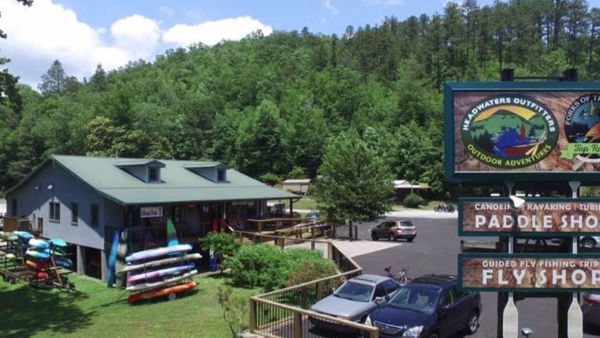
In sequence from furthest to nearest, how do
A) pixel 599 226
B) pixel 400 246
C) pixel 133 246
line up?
pixel 400 246 > pixel 133 246 > pixel 599 226

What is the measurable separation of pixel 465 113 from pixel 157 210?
18320 millimetres

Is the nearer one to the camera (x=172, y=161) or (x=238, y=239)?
(x=238, y=239)

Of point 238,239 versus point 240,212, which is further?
point 240,212

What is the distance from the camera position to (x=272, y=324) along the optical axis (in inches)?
465

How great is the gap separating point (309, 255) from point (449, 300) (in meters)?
7.42

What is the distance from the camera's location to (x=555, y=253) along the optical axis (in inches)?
306

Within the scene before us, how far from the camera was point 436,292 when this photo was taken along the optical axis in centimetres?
1144

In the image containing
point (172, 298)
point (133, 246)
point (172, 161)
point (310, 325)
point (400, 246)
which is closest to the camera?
point (310, 325)

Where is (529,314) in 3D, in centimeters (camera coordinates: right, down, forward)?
(732, 464, 1387)

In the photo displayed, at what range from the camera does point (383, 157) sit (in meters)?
67.9

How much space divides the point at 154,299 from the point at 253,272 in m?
4.01

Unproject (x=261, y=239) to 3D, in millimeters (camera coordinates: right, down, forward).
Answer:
(-2019, 3718, 23784)

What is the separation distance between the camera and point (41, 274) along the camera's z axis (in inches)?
826

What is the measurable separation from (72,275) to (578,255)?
2379cm

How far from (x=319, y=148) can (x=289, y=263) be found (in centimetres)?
6246

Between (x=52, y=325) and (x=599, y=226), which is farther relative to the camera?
(x=52, y=325)

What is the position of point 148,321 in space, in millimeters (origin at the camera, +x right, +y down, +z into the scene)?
(-4994, 5053, 15097)

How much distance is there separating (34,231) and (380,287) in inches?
901

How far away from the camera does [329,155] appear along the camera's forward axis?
32.5 metres

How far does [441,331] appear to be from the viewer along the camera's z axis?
10.9 metres

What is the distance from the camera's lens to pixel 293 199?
30762 mm

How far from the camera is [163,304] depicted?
17.5 meters
